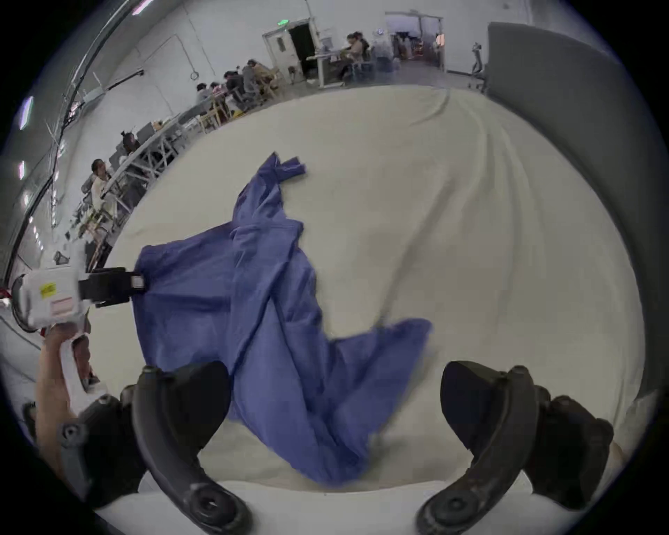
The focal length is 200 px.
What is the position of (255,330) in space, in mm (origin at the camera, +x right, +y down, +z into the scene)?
(-93, 74, 213)

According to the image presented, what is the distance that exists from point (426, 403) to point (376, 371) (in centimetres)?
6.1

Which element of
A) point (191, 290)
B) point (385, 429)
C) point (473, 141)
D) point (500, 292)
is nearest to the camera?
point (385, 429)

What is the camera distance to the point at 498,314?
165 mm

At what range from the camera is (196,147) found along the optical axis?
823 mm

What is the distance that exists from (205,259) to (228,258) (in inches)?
2.30

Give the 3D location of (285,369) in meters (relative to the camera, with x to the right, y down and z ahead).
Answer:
(-0.049, 0.103, 0.179)

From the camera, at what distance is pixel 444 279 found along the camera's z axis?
0.658 ft

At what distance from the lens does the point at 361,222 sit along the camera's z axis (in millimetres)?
266

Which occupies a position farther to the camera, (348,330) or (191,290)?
(191,290)

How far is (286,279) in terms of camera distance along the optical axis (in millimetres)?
243

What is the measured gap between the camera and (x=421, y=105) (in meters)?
0.484

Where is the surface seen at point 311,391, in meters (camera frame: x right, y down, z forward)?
(-0.022, 0.120, 0.167)

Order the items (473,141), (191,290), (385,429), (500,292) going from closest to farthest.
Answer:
(385,429) < (500,292) < (191,290) < (473,141)

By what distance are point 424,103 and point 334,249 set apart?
0.678m

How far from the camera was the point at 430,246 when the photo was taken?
0.224 m

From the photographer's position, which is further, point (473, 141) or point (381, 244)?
point (473, 141)

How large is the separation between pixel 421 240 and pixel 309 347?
0.182 metres

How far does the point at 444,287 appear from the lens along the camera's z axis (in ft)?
0.646

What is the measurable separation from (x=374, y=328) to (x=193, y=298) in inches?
10.30

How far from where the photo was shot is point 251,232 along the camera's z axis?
287mm

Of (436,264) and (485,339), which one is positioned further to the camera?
(436,264)

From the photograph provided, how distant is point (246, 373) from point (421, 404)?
0.187 m
